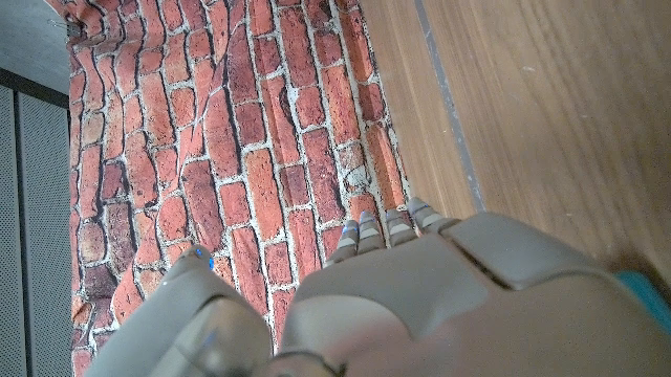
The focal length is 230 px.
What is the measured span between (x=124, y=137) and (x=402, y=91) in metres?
0.69

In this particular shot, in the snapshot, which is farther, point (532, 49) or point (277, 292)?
point (277, 292)

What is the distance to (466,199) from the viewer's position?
26.0 centimetres

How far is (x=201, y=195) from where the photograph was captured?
51.2 centimetres

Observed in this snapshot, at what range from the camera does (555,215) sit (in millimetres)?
146

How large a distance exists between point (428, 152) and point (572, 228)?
21.9 centimetres

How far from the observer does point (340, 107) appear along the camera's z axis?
52.1cm

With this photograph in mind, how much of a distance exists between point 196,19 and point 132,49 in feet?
0.64

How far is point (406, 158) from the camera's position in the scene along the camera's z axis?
46.9 cm

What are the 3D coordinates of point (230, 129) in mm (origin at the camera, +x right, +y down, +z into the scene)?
(-223, -134, 520)

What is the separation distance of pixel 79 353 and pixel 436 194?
816mm

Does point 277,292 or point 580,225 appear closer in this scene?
point 580,225

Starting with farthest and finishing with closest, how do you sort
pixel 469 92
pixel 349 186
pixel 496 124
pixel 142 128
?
pixel 142 128 → pixel 349 186 → pixel 469 92 → pixel 496 124

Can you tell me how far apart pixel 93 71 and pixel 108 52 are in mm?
72

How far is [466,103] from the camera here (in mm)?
216

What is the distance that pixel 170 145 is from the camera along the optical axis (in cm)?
60.3

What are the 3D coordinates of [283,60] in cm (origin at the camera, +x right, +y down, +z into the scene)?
(-10.8, -28.6, 53.9)

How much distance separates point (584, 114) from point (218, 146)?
55.1 centimetres

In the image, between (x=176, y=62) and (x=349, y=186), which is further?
(x=176, y=62)

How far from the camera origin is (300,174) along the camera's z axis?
518 mm

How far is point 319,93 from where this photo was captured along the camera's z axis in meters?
0.53

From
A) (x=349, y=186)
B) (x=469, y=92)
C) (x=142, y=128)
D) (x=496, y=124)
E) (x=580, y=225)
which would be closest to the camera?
(x=580, y=225)

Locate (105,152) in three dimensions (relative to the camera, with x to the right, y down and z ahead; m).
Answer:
(-0.588, -0.102, 0.609)
